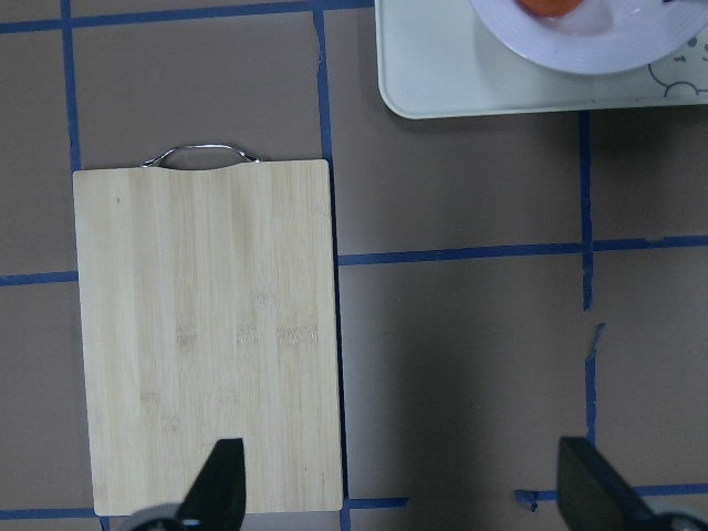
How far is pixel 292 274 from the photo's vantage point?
47.4cm

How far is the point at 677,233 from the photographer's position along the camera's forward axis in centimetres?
47.0

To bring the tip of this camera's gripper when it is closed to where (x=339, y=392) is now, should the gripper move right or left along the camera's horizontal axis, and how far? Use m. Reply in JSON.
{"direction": "left", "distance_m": 0.031}

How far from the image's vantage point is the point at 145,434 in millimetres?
484

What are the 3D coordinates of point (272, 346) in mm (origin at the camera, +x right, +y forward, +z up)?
(-81, 478, -77)

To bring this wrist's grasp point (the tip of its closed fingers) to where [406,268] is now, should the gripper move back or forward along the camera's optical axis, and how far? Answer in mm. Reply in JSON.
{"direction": "forward", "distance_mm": 325}

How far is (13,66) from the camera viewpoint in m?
0.484

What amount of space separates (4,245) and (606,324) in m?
0.577

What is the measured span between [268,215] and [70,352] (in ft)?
0.777

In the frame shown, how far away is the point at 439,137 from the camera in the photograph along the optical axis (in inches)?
18.80

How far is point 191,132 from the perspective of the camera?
48.3 centimetres

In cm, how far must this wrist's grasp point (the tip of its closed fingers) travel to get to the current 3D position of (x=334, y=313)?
32.2

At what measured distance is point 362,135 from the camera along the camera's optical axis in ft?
1.573

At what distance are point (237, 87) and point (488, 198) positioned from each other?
25.7 centimetres

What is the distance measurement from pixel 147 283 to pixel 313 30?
11.09 inches

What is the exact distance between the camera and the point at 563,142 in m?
0.472

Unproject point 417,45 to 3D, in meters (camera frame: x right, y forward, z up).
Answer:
(0.054, 0.471, 0.202)

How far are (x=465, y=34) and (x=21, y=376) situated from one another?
1.755 feet

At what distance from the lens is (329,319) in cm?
47.7

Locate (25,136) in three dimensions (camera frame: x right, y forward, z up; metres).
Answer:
(-0.318, 0.487, 0.122)

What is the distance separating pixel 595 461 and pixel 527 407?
15.07 inches

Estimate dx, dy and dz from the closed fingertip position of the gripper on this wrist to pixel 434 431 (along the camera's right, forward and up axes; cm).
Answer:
(6.1, 33.3, -10.3)
